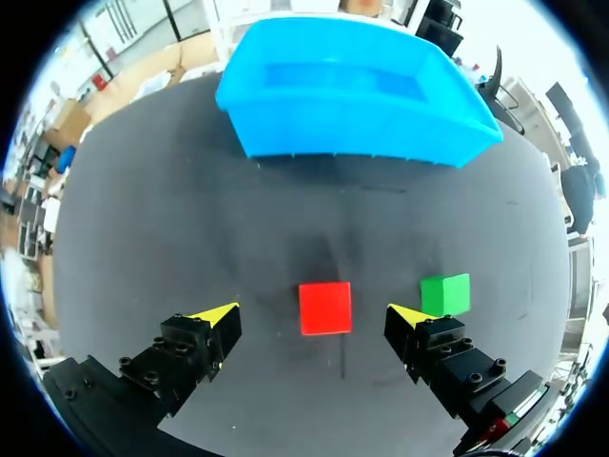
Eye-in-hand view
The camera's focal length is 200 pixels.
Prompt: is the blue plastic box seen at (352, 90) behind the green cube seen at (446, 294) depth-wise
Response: Nope.

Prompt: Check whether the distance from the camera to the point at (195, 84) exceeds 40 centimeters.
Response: Nope.

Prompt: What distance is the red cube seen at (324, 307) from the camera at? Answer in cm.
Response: 11 centimeters.

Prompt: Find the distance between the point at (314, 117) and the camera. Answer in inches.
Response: 4 inches.

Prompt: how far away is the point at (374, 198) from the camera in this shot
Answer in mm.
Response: 155 millimeters.

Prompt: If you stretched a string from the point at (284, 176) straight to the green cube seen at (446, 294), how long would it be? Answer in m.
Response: 0.15 meters.

